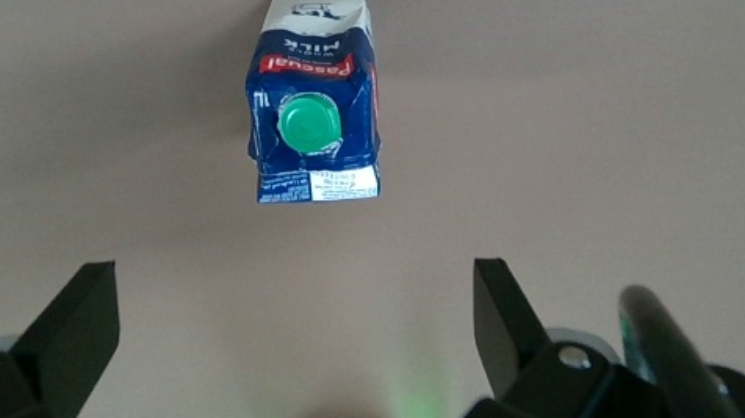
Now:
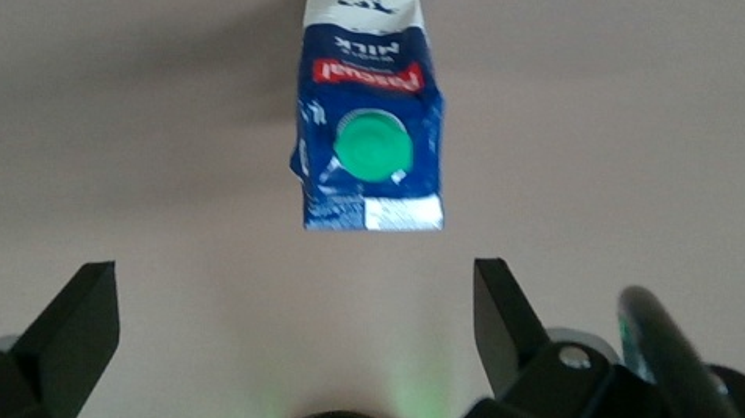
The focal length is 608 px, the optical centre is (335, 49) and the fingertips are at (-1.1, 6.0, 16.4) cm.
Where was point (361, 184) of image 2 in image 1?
[303, 159]
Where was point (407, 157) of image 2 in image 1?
[339, 130]
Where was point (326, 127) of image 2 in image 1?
[269, 109]
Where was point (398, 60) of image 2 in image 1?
[337, 54]
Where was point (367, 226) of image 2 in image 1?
[312, 197]
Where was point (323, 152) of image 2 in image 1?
[268, 131]
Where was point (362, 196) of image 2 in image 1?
[306, 170]
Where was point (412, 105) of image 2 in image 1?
[344, 88]
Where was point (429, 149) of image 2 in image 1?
[360, 123]
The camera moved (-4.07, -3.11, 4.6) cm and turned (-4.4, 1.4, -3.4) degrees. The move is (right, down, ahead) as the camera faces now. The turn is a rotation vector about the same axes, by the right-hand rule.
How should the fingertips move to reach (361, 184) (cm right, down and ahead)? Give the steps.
In image 1: (303, 159)
Lens distortion: small
Corrected for the turn = (303, 159) rotated by (4.4, -1.4, 3.4) degrees = (283, 109)
Parallax in x = 283 - 361 = -78 px
Pixels from centre = 283 - 335 = -52 px
Depth = (focal length * move right - pixels from centre * move ahead) / parallax = (608 * (-4.07) - (-52) * 4.6) / (-78) = (-2474.56 - (-239.2)) / (-78) = -2235.36 / (-78) = 28.7 cm
Right of the camera = (x - centre x) * depth / focal length = (361 - 335) * 28.7 / 608 = 1.2 cm
Down from the camera = (y - centre y) * depth / focal length = (184 - 49) * 28.7 / 608 = 6.4 cm
Offset = (right, down, depth) - fingertips = (1.2, 6.4, 28.7) - (-1.1, 6.0, 16.4) = (2.3, 0.4, 12.3) cm
Is that point where the fingertips would close? no
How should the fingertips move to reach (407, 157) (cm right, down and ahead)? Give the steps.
In image 1: (339, 130)
Lens distortion: small
Corrected for the turn = (339, 130) rotated by (4.4, -1.4, 3.4) degrees = (321, 83)
Parallax in x = 321 - 407 = -86 px
Pixels from centre = 321 - 335 = -14 px
Depth = (focal length * move right - pixels from centre * move ahead) / parallax = (608 * (-4.07) - (-14) * 4.6) / (-86) = (-2474.56 - (-64.4)) / (-86) = -2410.16 / (-86) = 28.0 cm
Right of the camera = (x - centre x) * depth / focal length = (407 - 335) * 28.0 / 608 = 3.3 cm
Down from the camera = (y - centre y) * depth / focal length = (157 - 49) * 28.0 / 608 = 5.0 cm
Offset = (right, down, depth) - fingertips = (3.3, 5.0, 28.0) - (-1.1, 6.0, 16.4) = (4.4, -1.0, 11.6) cm
Is that point where the fingertips would close? no
